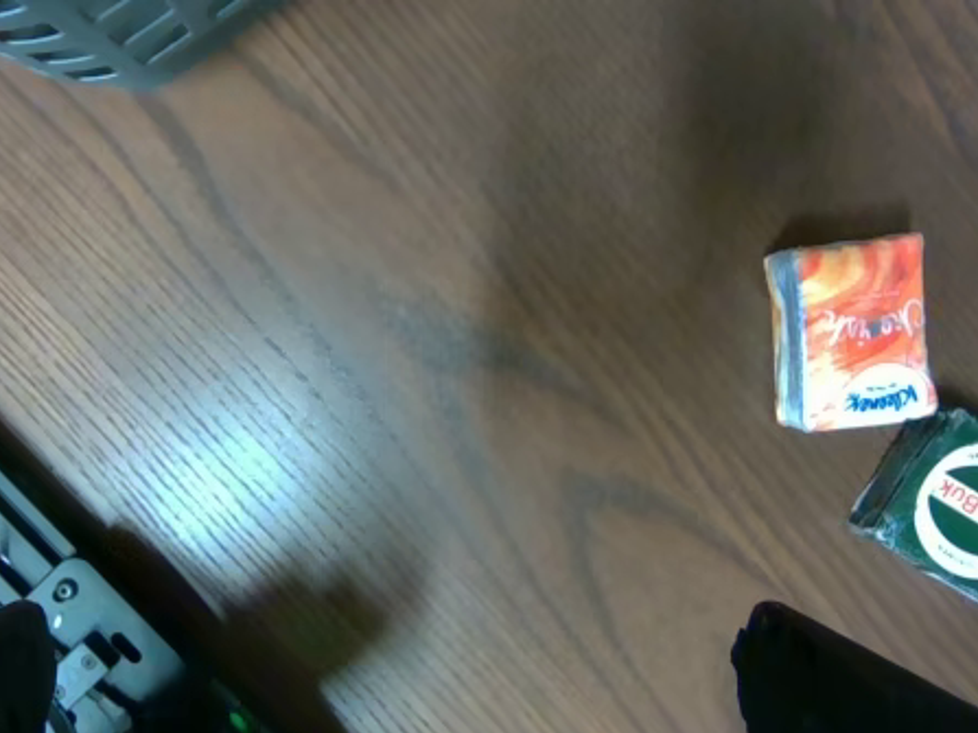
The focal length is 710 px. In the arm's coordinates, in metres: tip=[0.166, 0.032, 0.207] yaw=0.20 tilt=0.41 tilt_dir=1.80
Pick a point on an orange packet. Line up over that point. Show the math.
Orange packet: at (847, 285)
Going straight down, the gripper lands at: (391, 447)
Gap right in the picture: about 0.175 m
Gap up in the picture: about 0.069 m
Picture right, in the arm's axes = (cos(yaw), sin(yaw)) = (cos(0.20), sin(0.20)) = (0.980, 0.199)
Picture up, in the arm's axes = (-sin(yaw), cos(yaw)) = (-0.199, 0.980)
Move = gap right * picture right + gap up * picture up = 0.175 * (0.980, 0.199) + 0.069 * (-0.199, 0.980) = (0.158, 0.102) m
Target = tip + move = (0.166, 0.032) + (0.158, 0.102) = (0.324, 0.134) m
Distance to move = sqrt(0.158^2 + 0.102^2) = 0.188 m
Lined up before moving (within 0.02 m)? 0.188 >= 0.02, so no
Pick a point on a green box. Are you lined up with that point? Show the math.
Green box: at (968, 502)
Going straight down, the gripper lands at: (391, 447)
Gap right in the picture: about 0.231 m
Gap up in the picture: about -0.016 m
Picture right, in the arm's axes = (cos(yaw), sin(yaw)) = (cos(0.20), sin(0.20)) = (0.980, 0.199)
Picture up, in the arm's axes = (-sin(yaw), cos(yaw)) = (-0.199, 0.980)
Move = gap right * picture right + gap up * picture up = 0.231 * (0.980, 0.199) + (-0.016) * (-0.199, 0.980) = (0.230, 0.030) m
Target = tip + move = (0.166, 0.032) + (0.230, 0.030) = (0.396, 0.062) m
Distance to move = sqrt(0.230^2 + 0.030^2) = 0.232 m
Lined up (within 0.02 m)? 0.232 >= 0.02, so no
